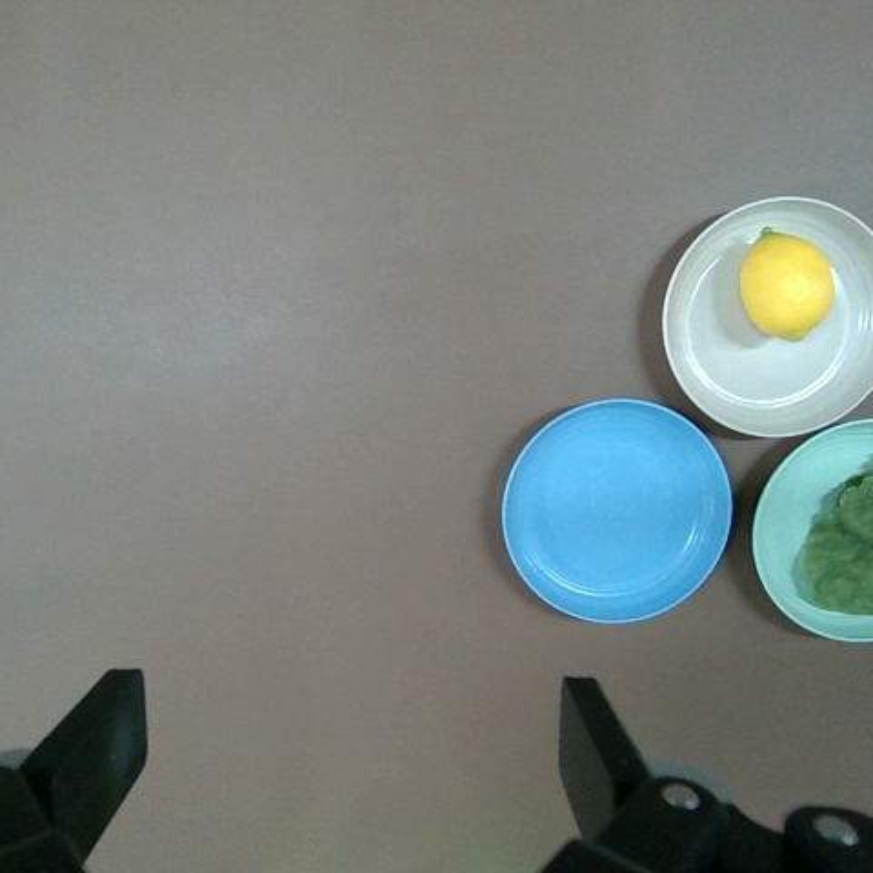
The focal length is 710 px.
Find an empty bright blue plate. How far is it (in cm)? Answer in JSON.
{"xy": [615, 511], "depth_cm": 62.6}
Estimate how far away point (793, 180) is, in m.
0.592
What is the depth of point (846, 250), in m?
0.584
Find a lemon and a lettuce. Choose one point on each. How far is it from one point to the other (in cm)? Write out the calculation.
Lemon: at (788, 284), depth ≈ 54.2 cm
Lettuce: at (864, 551), depth ≈ 61.9 cm
Offset across the image ≈ 24.6 cm
Depth offset = 61.9 − 54.2 = 7.7 cm
Straight-line distance = √(offset across the image² + depth offset²) = √(24.6² + 7.7²) = 25.8 cm
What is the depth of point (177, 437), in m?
0.639
